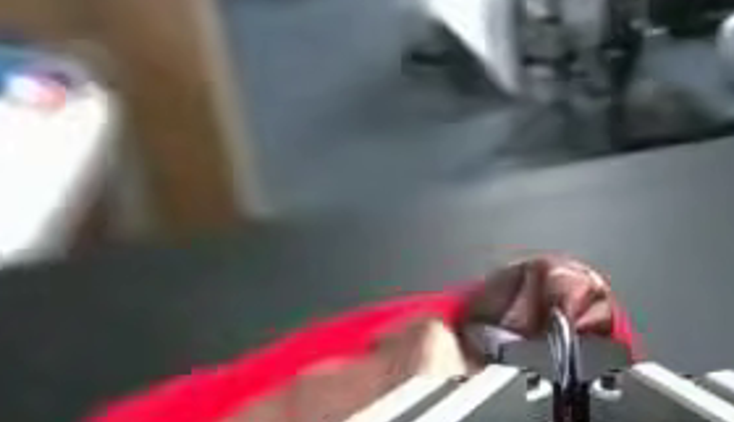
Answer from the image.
Now find how far the surface at 520,48 is from the surface at 129,48. In millimeters, please. Return JSON.
=> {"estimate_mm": 2432}
the depth at the surface at 1,17 (millimeters)? Return JSON.
=> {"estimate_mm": 1321}
Please report how much more distance separates the camera from the surface at 239,148 than from the surface at 289,245. In millimeters, please. Return JSON.
=> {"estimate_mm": 493}
Please tell me the depth of the surface at 732,342 as seen from the camera. In millimeters, please. Return JSON.
=> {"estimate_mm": 417}
What is the depth value of the surface at 520,48 (millimeters)? Return JSON.
=> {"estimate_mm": 3388}
How much farther than the surface at 688,300 is the surface at 129,48 from the camera (millimeters)? Return JSON.
=> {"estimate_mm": 722}
How far does the surface at 1,17 sit from the surface at 289,245 (millimeters)? Return JSON.
=> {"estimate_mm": 911}
The surface at 239,148 and the surface at 688,300: distance (millimeters)? Return JSON.
=> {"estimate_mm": 723}
